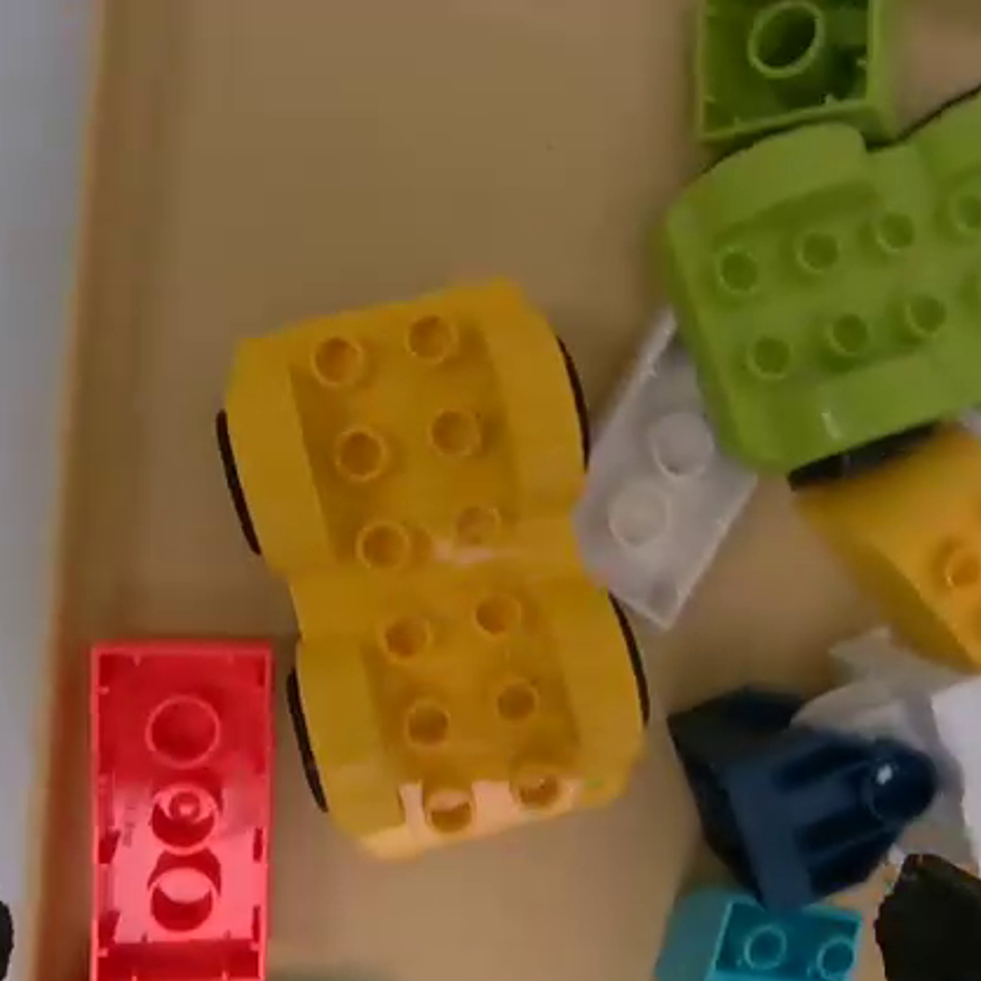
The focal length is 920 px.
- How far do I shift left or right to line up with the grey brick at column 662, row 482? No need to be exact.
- right: 4 centimetres
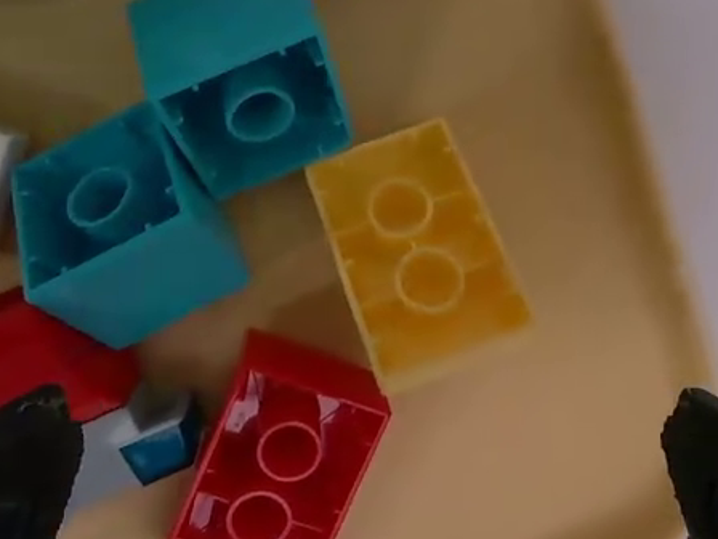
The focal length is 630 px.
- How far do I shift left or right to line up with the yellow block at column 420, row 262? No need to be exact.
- right: 1 centimetre
